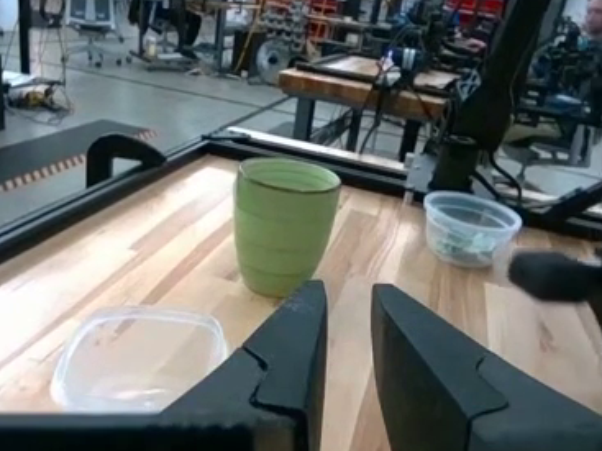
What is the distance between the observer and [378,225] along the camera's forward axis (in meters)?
0.681

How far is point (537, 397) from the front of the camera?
6.2 cm

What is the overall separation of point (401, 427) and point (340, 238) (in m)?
0.547

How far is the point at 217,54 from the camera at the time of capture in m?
5.170

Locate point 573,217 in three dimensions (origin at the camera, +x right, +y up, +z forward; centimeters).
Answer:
(39.1, 1.2, 75.5)

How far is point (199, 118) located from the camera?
4056 mm

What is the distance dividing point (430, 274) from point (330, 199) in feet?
0.582

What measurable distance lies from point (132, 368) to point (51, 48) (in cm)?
554.2

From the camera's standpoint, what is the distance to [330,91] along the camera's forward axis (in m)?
1.432

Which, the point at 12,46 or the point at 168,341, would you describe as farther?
the point at 12,46

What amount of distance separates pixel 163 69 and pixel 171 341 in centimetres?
534.3

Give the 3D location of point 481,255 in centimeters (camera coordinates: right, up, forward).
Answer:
(20.1, -3.3, 59.1)

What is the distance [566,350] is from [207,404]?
49.0 centimetres

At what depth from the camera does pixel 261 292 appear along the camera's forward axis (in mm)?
492

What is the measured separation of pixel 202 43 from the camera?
535.9 cm

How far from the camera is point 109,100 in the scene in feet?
14.058

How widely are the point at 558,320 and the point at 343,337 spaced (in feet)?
0.750

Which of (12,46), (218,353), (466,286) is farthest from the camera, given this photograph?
(12,46)

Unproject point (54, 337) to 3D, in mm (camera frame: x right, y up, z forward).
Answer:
(-183, -83, 396)

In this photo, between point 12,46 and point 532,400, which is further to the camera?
point 12,46

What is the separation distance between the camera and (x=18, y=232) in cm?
50.8

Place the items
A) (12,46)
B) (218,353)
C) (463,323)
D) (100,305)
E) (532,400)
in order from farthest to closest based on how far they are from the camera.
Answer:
(12,46)
(463,323)
(100,305)
(218,353)
(532,400)

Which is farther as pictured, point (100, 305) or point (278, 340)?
point (100, 305)
